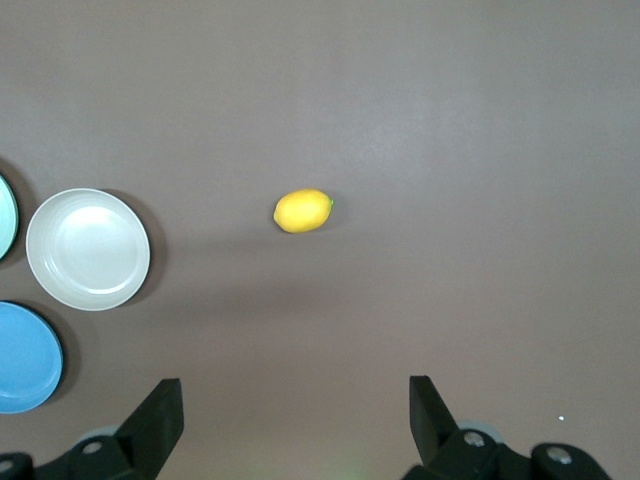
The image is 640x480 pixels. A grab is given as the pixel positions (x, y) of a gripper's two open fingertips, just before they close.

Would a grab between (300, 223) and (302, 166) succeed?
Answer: No

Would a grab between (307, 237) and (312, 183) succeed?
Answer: Yes

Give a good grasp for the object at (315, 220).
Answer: [[303, 182], [304, 237]]

